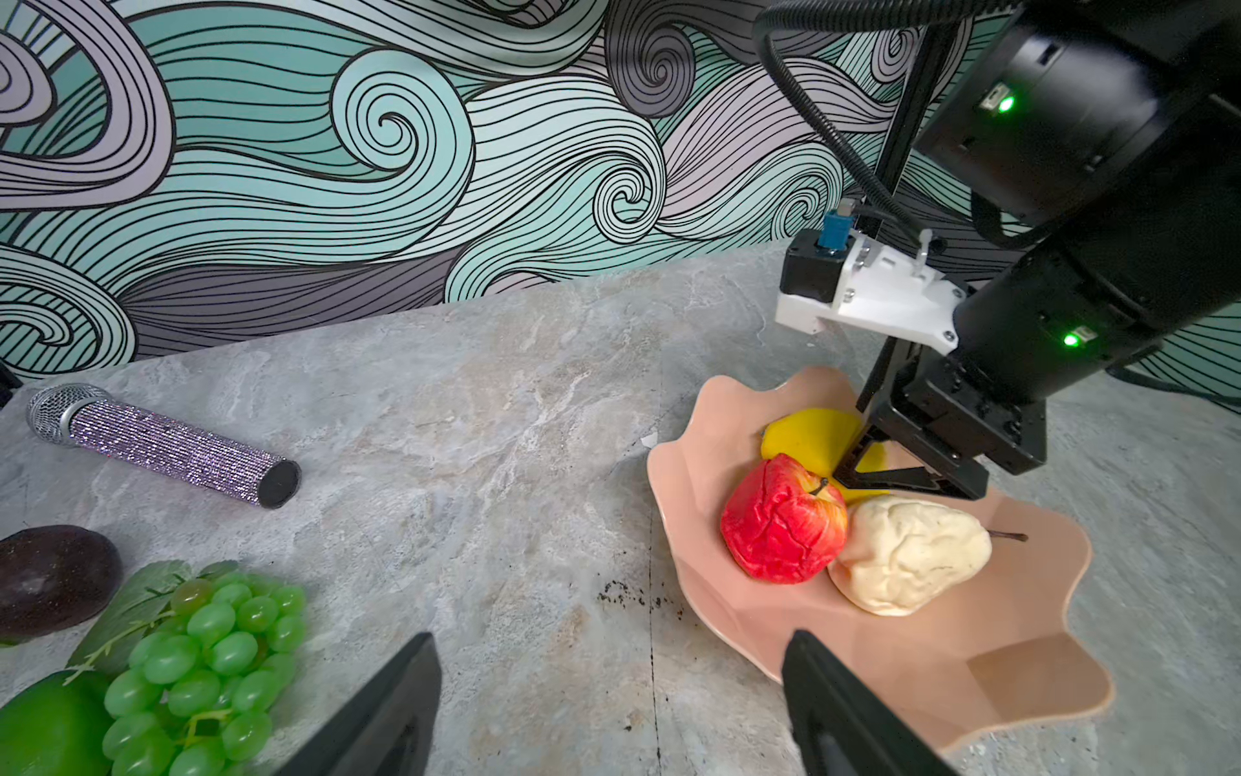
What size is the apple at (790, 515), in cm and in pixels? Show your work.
True size ≈ 7.3 cm
Opposite edges: (746, 571), (822, 478)
Size in pixels = √((822 - 746)² + (571 - 478)²) = 120 px
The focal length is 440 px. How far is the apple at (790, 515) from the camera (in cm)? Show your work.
Depth = focal length · true size / size in pixels = 440 · 7.3 / 120 = 26.8 cm
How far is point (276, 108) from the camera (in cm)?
42.7
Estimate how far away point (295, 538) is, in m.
0.320
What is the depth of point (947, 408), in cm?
20.7
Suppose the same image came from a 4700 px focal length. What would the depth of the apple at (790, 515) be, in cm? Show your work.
Depth = focal length · true size / size in pixels = 4700 · 7.3 / 120 = 285.9 cm
